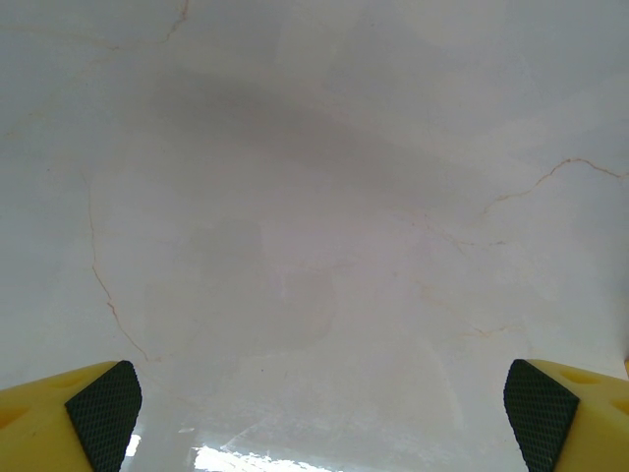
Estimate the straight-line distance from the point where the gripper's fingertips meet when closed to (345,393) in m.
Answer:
0.11

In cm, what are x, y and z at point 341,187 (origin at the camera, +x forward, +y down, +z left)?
(19.0, -2.4, -1.3)

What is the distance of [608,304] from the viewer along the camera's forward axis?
22.5cm

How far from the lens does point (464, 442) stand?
20.5 cm

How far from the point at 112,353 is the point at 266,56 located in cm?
15.3

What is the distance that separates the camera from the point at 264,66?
0.598 feet

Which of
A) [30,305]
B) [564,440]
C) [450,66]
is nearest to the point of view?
[564,440]

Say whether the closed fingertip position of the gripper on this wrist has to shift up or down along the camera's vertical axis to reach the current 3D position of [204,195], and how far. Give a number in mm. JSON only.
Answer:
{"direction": "up", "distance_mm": 53}

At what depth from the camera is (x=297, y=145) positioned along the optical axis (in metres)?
0.19

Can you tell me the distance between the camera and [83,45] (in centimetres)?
16.6

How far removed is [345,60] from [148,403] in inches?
7.32

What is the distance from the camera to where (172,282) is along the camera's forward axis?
17.4 cm

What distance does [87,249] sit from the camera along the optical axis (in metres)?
0.17

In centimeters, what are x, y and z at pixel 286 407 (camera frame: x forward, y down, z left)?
(18.5, 8.3, 1.4)

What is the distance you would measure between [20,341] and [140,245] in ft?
0.20

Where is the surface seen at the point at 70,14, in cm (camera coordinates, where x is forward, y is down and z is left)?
(16.5, -9.5, 10.6)

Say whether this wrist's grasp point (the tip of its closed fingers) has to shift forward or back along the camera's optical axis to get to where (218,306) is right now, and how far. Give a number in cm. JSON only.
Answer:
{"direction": "forward", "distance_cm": 8.5}

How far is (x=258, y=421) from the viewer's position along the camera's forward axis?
18.2 cm

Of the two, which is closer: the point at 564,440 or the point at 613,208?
the point at 564,440

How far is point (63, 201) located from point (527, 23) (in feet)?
0.83

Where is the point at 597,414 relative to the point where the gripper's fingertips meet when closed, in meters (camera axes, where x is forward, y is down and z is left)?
(-0.030, -0.005, -0.045)

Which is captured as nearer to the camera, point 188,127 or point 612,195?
point 188,127

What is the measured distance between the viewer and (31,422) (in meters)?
0.06

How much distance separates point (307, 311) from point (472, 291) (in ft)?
0.29

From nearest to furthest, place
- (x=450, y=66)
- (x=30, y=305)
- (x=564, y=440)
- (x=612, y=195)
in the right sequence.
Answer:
(x=564, y=440) → (x=30, y=305) → (x=450, y=66) → (x=612, y=195)

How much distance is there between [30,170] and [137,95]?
0.05m

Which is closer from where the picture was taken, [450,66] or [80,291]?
[80,291]
